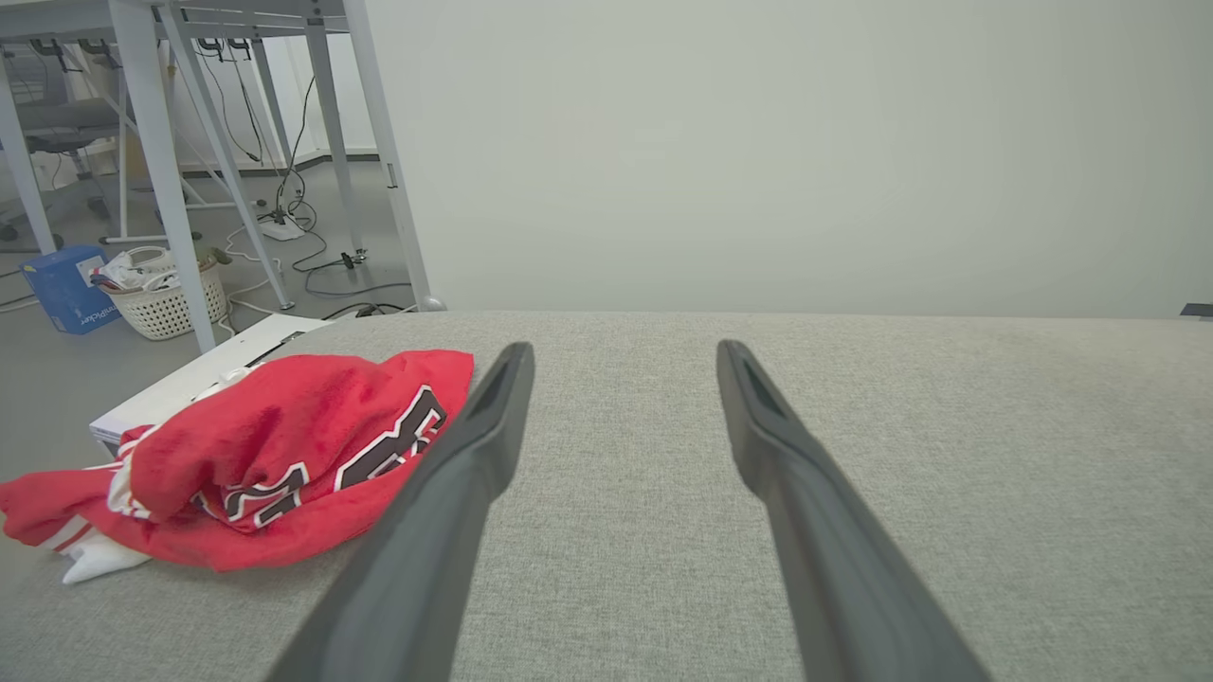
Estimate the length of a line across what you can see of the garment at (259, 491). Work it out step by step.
Physical size ≈ 8.5 cm
Endpoints: (214, 393), (292, 562)
Apparent size = √((292 − 214)² + (562 − 393)²) = 186 px
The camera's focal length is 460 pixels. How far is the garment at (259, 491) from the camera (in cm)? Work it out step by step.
Distance = focal length × physical size ÷ apparent size = 460 × 8.5 ÷ 186 = 21.0 cm
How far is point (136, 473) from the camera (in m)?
0.186
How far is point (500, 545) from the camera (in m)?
0.237
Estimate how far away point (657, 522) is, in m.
0.245
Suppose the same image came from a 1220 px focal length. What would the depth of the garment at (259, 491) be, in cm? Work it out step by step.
Distance = focal length × physical size ÷ apparent size = 1220 × 8.5 ÷ 186 = 55.8 cm
